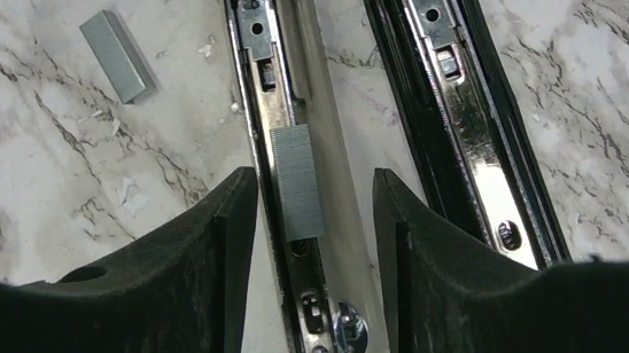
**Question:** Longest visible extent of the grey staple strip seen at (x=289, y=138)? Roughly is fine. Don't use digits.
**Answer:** four centimetres

